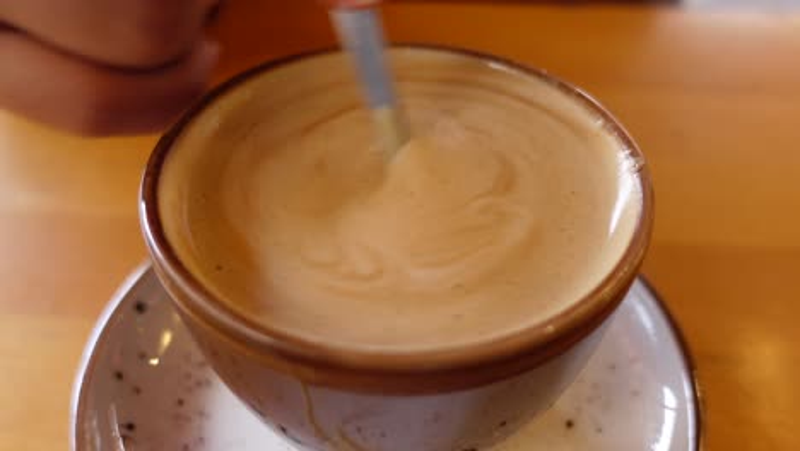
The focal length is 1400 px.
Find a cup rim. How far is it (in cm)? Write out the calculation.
Pixel: (380, 361)
Opposite edges: (159, 274), (626, 284)
Size in pixels = sqrt((626 - 159)^2 + (284 - 274)^2) = 467 px
True size: about 9.2 cm
Depth = focal length * true size / size in pixels = 1400 * 9.2 / 467 = 27.6 cm
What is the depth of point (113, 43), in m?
0.350
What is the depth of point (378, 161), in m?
0.336
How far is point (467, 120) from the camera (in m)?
0.350
